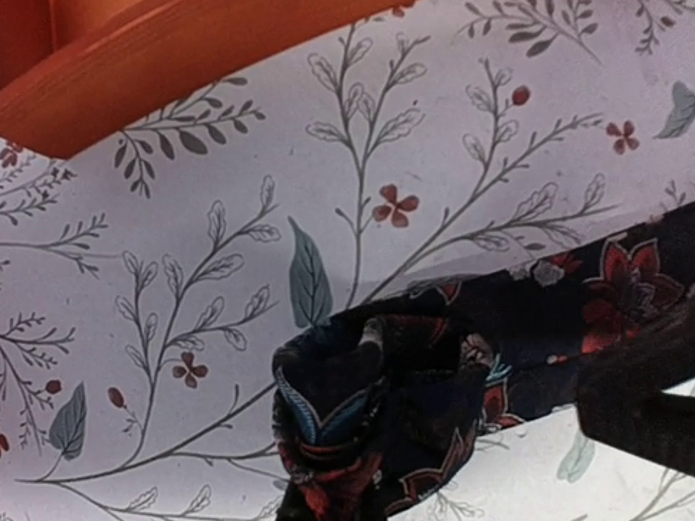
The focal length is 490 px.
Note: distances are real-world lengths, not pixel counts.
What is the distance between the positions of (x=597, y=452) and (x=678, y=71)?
0.455 ft

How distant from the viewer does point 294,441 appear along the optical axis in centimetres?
8.2

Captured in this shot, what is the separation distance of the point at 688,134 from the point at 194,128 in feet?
0.586

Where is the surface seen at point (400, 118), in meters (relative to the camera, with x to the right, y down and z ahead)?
(0.018, -0.047, 0.156)

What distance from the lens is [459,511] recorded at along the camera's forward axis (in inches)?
5.60

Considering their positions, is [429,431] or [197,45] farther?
[197,45]

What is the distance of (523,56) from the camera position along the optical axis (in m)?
0.153

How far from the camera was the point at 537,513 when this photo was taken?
139 millimetres

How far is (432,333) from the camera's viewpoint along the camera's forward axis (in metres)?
0.133

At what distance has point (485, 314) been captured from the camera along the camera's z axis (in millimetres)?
137

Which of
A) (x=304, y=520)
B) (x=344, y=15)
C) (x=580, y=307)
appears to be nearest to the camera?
(x=304, y=520)

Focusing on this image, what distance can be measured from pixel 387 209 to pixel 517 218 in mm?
42

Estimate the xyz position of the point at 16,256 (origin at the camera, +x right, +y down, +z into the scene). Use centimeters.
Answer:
(-13.7, 0.0, 17.2)

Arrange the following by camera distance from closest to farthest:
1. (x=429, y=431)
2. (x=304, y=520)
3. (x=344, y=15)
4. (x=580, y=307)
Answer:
1. (x=304, y=520)
2. (x=429, y=431)
3. (x=580, y=307)
4. (x=344, y=15)

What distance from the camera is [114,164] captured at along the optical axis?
0.169 meters

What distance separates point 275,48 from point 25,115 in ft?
0.295

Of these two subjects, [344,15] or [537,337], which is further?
[344,15]

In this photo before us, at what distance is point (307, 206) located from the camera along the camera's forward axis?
15.8cm

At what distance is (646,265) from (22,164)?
0.238 meters

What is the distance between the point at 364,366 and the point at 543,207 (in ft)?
0.297

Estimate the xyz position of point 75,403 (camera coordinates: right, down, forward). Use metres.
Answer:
(-0.103, 0.056, 0.162)

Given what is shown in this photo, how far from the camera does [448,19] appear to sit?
6.21 inches

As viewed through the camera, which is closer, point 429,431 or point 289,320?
point 429,431
